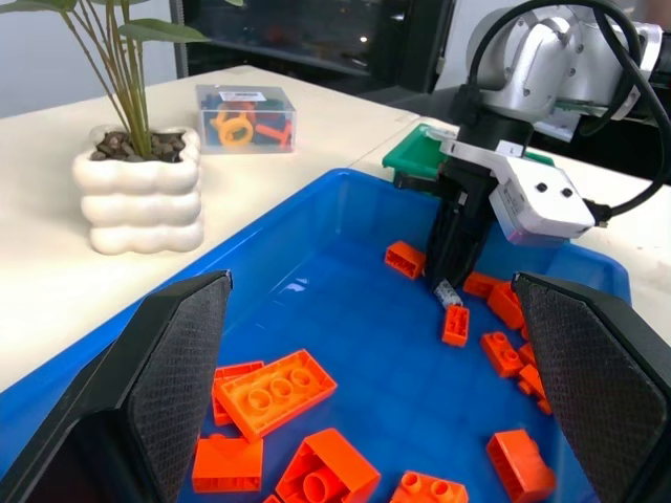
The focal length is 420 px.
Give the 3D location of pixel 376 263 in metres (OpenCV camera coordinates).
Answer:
(0.034, 0.008, 0.344)

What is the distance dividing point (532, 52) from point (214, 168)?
1.126 feet

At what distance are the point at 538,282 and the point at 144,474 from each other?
86 millimetres

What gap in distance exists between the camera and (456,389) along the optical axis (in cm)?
25.0

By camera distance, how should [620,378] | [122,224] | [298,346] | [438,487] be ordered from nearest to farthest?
[620,378] → [438,487] → [298,346] → [122,224]

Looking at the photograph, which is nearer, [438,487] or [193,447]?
[193,447]

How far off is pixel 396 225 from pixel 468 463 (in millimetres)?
189

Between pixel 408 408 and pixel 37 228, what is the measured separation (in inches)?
12.92

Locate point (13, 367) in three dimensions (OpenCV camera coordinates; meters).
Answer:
(-0.185, 0.065, 0.234)

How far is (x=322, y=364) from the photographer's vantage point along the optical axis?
25.5 cm

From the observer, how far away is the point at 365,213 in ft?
1.169

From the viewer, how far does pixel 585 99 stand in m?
0.250

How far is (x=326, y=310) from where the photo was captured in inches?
11.54

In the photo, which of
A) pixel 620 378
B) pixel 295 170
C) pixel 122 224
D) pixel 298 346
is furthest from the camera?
pixel 295 170

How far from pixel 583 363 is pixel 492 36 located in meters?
0.236

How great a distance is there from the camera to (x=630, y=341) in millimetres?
65

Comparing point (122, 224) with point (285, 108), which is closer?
point (122, 224)

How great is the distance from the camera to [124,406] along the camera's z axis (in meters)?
0.056

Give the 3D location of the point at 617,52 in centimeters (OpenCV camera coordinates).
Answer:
(15.5, -11.1, 22.5)

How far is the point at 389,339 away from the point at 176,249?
0.185 meters

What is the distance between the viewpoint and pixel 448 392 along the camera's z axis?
248 millimetres

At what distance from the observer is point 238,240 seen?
9.98 inches

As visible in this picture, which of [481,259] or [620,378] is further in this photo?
[481,259]
